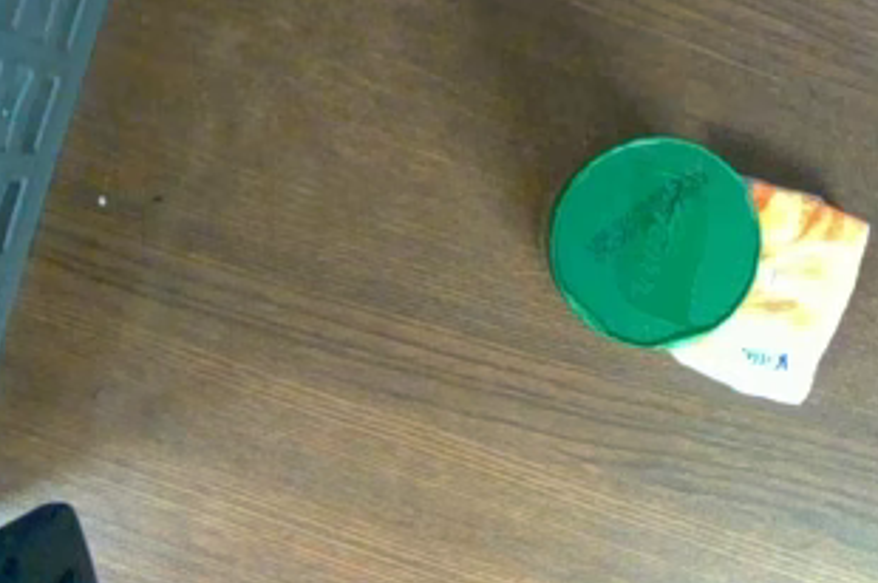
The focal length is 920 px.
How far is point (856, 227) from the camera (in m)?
0.341
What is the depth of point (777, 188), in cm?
34.7
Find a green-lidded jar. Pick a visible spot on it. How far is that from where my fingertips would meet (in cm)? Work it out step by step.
Where the fingertips would meet: at (543, 551), depth ~ 9.5 cm
Green-lidded jar: at (652, 222), depth ~ 28.6 cm
Ahead = object depth - fingertip depth = 28.6 - 9.5 = 19.1 cm
Right of the fingertips ~ 3.2 cm
Down from the fingertips ~ -3.5 cm
Straight-line distance = sqrt(ahead**2 + right**2 + down**2) = sqrt(19.1**2 + 3.2**2 + (-3.5)**2) = 19.7 cm
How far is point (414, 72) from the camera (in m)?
0.363
